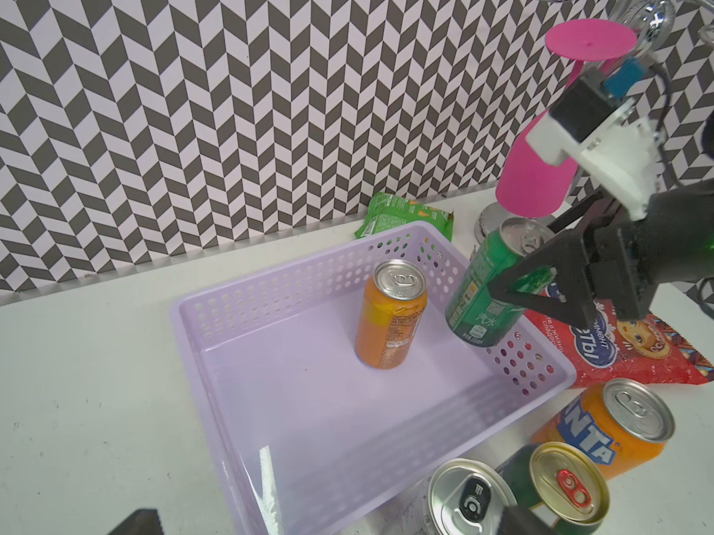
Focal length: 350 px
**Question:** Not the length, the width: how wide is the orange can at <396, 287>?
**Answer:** Approx. 58 millimetres.

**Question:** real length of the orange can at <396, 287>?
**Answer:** Approx. 120 millimetres.

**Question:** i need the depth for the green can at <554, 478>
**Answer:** Approx. 259 millimetres.

